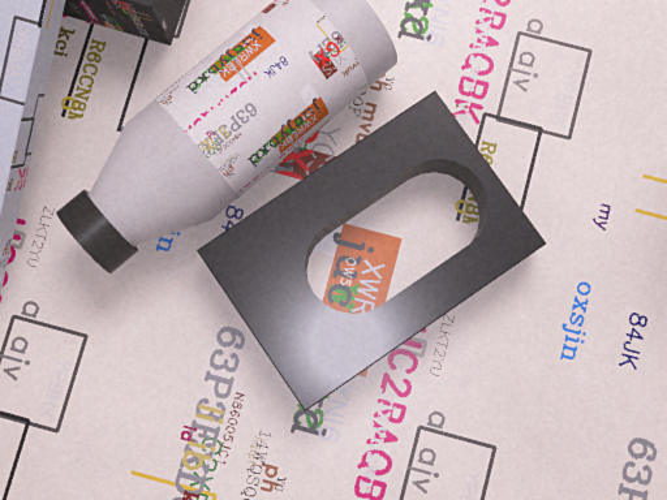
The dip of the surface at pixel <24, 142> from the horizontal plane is 90°.
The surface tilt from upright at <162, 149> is 87°.
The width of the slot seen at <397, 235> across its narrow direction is 4 cm.
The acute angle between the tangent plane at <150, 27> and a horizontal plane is 90°.
